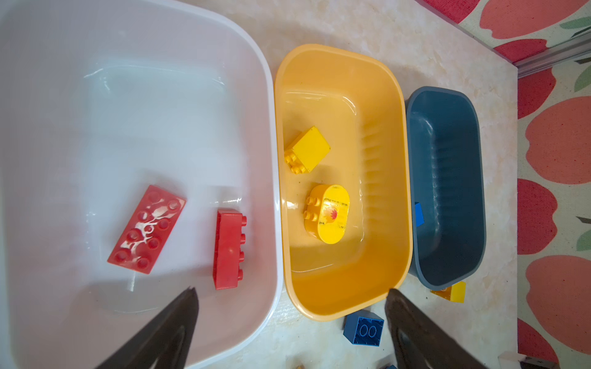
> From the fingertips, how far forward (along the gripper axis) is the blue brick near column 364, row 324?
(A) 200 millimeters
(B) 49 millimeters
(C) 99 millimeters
C
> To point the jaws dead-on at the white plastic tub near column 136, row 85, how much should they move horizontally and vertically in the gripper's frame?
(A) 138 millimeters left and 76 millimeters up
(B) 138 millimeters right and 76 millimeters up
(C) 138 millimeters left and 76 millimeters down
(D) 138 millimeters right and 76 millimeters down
A
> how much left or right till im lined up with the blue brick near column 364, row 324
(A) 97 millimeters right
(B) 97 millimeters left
A
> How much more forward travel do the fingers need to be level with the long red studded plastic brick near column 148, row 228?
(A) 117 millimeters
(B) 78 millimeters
B
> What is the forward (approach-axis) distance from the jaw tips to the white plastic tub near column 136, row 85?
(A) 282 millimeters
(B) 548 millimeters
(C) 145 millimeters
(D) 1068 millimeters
C
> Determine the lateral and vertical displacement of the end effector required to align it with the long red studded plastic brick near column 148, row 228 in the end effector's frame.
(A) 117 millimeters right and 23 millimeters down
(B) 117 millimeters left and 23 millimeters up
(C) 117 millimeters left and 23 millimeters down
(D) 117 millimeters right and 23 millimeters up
C
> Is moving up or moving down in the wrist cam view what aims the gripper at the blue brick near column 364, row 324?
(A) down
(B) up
A
